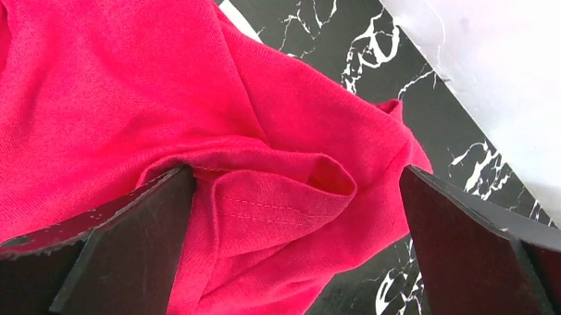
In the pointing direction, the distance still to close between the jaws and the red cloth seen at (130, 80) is 0.6 inches.
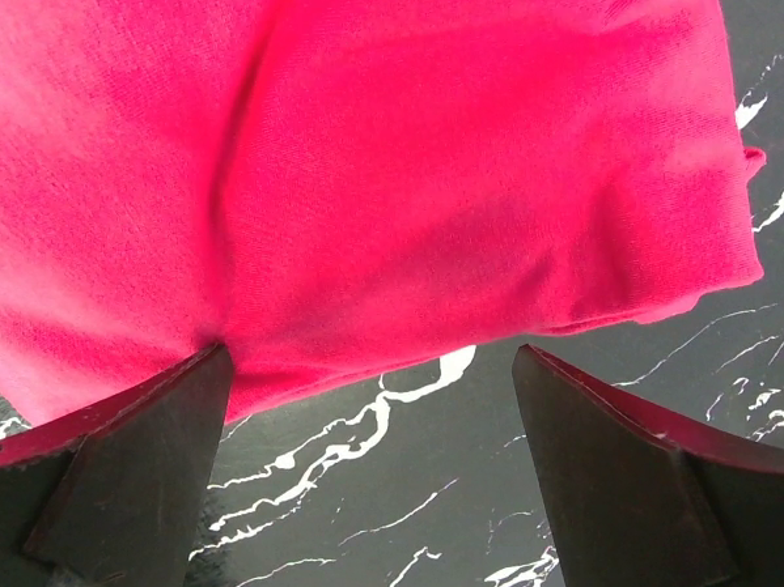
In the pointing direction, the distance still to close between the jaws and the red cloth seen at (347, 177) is 0.8 inches.
